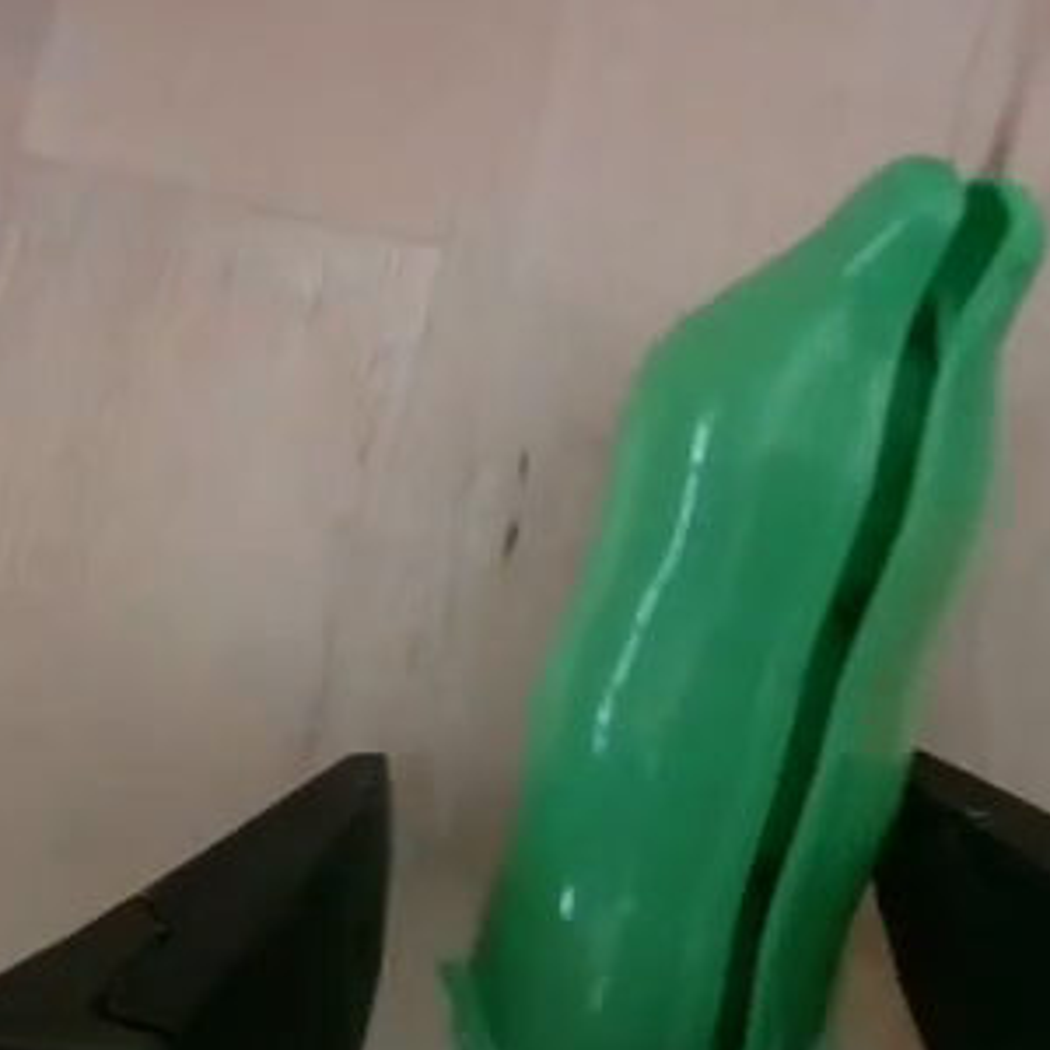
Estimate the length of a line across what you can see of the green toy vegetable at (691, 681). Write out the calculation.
Physical span ≈ 2.6 cm
Endpoints: (556, 644), (906, 742)
Span in the image = √((906 − 556)² + (742 − 644)²) = 363 px
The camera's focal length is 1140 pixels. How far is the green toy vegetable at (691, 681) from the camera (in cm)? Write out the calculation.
Distance from the camera = focal length × physical span ÷ span in the image = 1140 × 2.6 ÷ 363 = 8.2 cm
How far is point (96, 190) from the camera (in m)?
0.11
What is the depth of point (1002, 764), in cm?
10.8
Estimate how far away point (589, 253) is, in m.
0.11
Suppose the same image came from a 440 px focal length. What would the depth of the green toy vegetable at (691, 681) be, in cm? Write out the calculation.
Distance from the camera = focal length × physical span ÷ span in the image = 440 × 2.6 ÷ 363 = 3.2 cm
